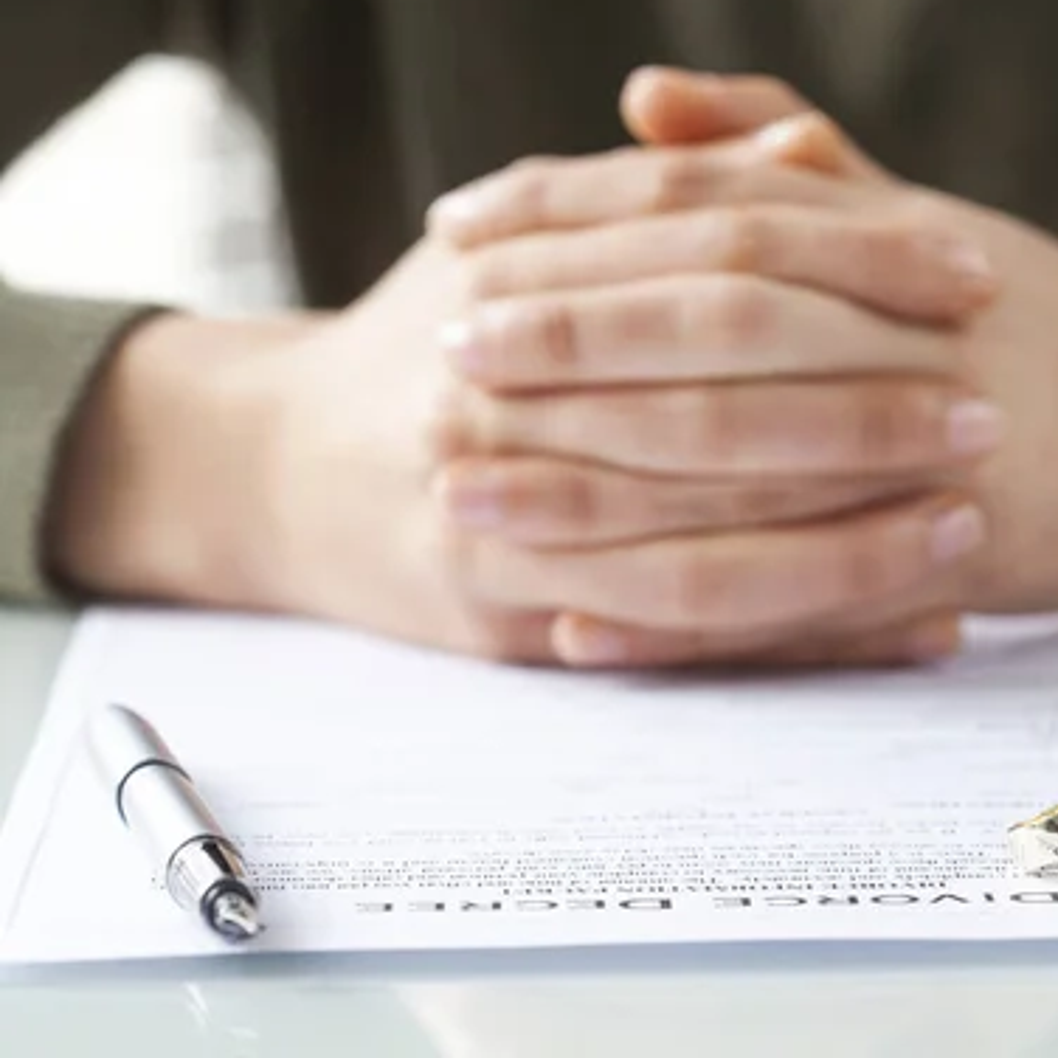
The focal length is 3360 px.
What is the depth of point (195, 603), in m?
0.642
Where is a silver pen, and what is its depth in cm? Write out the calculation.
Pixel: (173, 823)
Edges: (99, 710), (249, 938)
Apparent size = sqrt((249 - 99)**2 + (938 - 710)**2) = 273 px
Actual size ~ 4.0 cm
Depth = focal length * actual size / apparent size = 3360 * 4.0 / 273 = 49.2 cm
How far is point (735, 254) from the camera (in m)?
0.600
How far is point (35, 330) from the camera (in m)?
0.658
